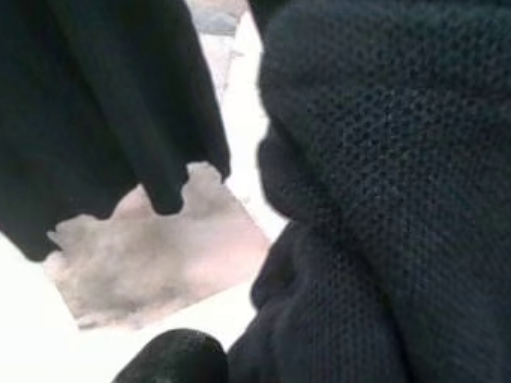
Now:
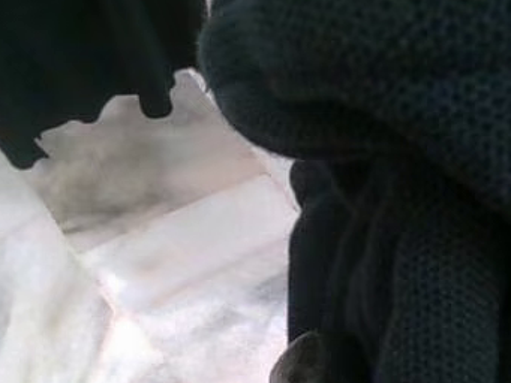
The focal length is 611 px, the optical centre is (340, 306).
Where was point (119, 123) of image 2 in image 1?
[139, 216]
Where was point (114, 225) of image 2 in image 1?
[130, 320]
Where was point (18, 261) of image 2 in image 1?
[33, 358]
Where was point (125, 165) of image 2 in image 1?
[143, 258]
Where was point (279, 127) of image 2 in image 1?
on the gripper
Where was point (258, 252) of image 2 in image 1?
hidden
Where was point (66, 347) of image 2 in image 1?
out of view
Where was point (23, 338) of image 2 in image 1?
out of view
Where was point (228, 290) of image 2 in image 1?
out of view
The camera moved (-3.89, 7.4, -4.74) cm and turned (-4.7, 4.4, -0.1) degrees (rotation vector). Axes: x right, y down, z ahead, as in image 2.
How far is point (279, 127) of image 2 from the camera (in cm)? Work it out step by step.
In image 1: it moves with the camera, so can't triangulate
Estimated depth ≈ 6.5 cm
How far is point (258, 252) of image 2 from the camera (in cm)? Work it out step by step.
In image 1: hidden, so can't triangulate
Estimated depth ≈ 94.2 cm
